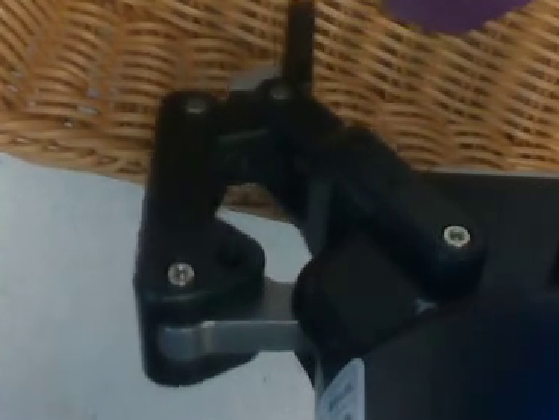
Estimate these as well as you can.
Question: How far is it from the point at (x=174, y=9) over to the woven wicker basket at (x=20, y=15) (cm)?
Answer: 4.8 centimetres

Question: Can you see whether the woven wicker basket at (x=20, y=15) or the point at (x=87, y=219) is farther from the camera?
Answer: the point at (x=87, y=219)

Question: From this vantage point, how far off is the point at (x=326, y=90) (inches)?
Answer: 12.1 inches

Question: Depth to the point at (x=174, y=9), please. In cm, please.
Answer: 29.6 centimetres

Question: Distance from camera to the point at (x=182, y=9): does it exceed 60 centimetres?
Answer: no

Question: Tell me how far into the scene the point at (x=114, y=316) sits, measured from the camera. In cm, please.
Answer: 38.7 centimetres

